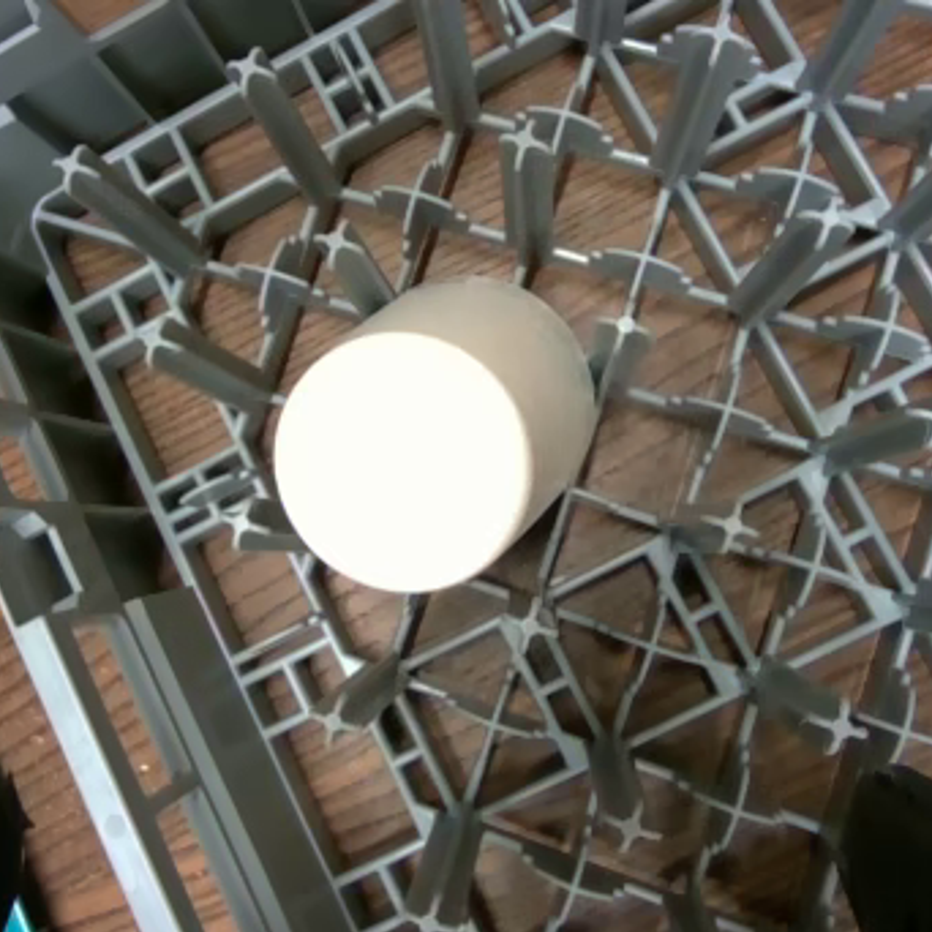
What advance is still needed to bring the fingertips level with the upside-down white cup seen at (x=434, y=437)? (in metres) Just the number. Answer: 0.099
